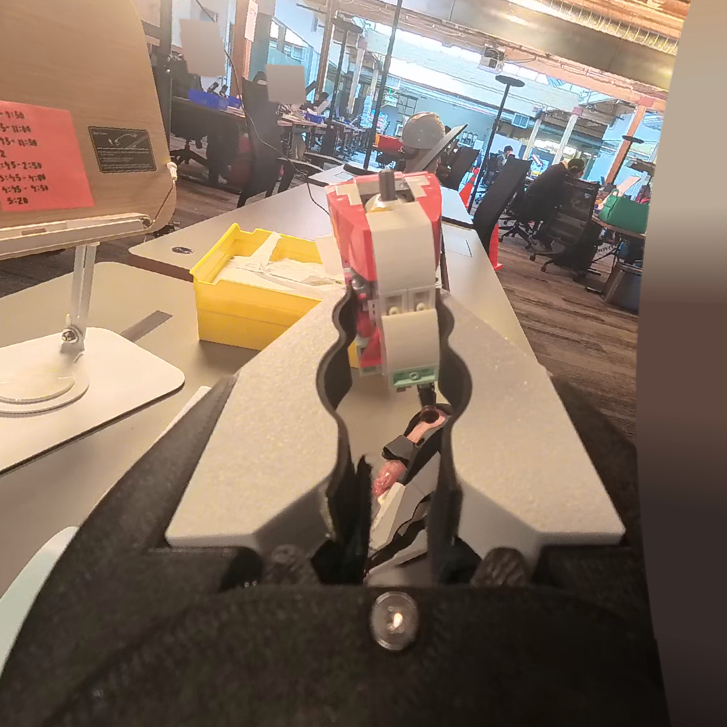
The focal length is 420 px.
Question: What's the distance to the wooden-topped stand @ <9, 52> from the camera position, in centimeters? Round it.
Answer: That's 32 centimetres.

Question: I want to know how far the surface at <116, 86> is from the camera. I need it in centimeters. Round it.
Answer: Looks like 41 centimetres.

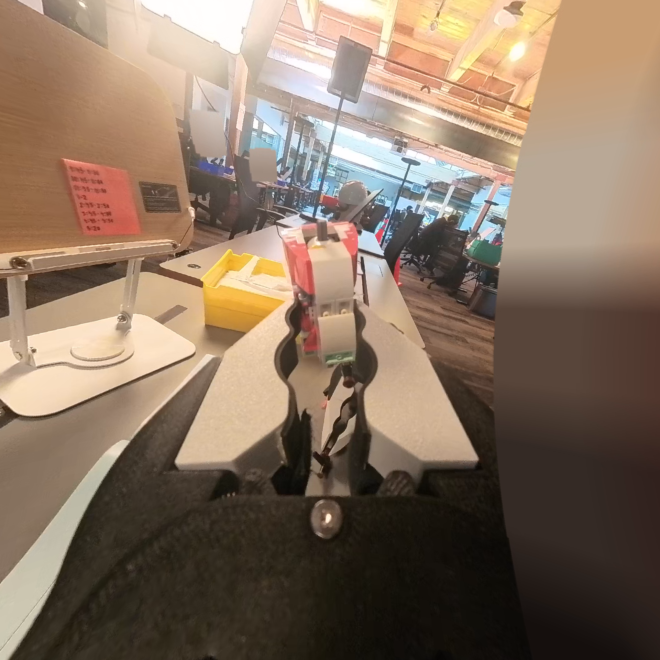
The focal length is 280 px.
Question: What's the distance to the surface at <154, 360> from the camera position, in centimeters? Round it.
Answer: That's 43 centimetres.

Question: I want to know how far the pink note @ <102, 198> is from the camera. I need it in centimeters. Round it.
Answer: Looks like 34 centimetres.

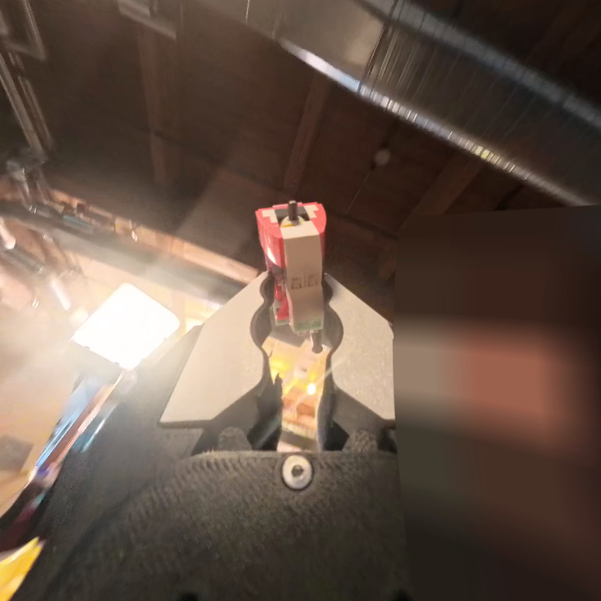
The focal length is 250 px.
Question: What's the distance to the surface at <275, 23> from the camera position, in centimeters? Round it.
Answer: That's 134 centimetres.

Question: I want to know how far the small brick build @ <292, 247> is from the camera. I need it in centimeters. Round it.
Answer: Looks like 11 centimetres.

